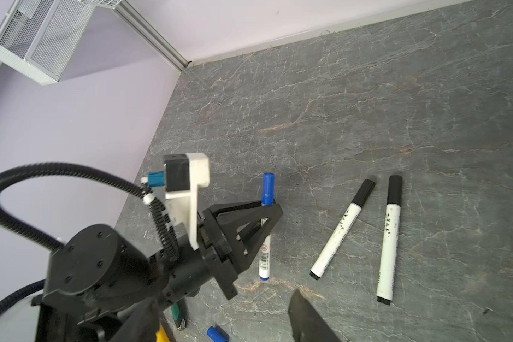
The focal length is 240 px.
* **fingertip proximity the blue pen cap at (269, 177) or the black pen cap at (360, 197):** the blue pen cap
